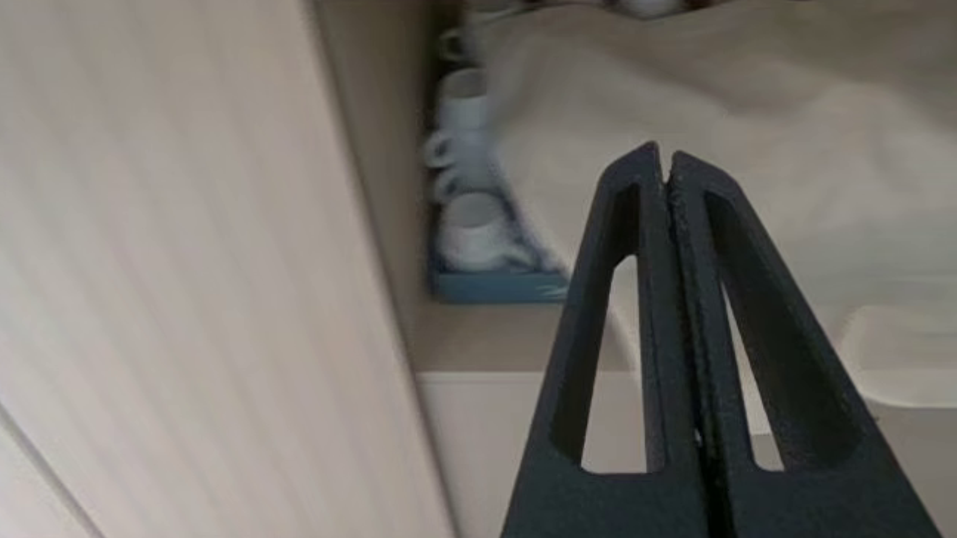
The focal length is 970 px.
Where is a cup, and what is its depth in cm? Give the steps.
Position in the image: (479, 246)
Edges: (488, 194), (488, 271)
Size in pixels = 271 - 194 = 77 px
Real size ≈ 7.2 cm
Distance from the camera = focal length · real size / size in pixels = 970 · 7.2 / 77 = 90.7 cm
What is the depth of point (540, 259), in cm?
90.2
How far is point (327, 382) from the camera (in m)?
0.856
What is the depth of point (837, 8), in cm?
86.6
